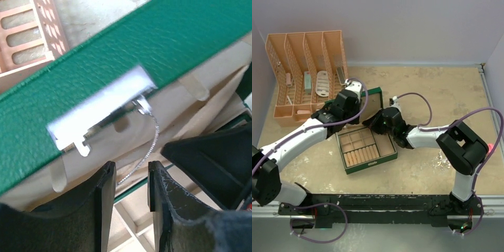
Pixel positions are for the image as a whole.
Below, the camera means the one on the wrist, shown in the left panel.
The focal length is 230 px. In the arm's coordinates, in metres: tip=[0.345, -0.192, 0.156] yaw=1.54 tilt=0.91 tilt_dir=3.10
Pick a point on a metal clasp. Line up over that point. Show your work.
Metal clasp: at (101, 108)
Going straight down, the gripper lands at: (136, 160)
Offset right in the image ~ -0.007 m
Offset up in the image ~ 0.024 m
Image right, in the arm's axes = (cos(yaw), sin(yaw)) = (cos(1.54), sin(1.54)) = (0.031, 1.000)
Image up, in the arm's axes = (-sin(yaw), cos(yaw)) = (-1.000, 0.031)
Move = offset right * image right + offset up * image up = -0.007 * (0.031, 1.000) + 0.024 * (-1.000, 0.031) = (-0.024, -0.006) m
Goal = tip + move = (0.345, -0.192) + (-0.024, -0.006) = (0.321, -0.198) m
Distance to move = sqrt((-0.024)**2 + (-0.006)**2) = 0.025 m
Already lined up (within 0.02 m)? 0.025 >= 0.02, so no
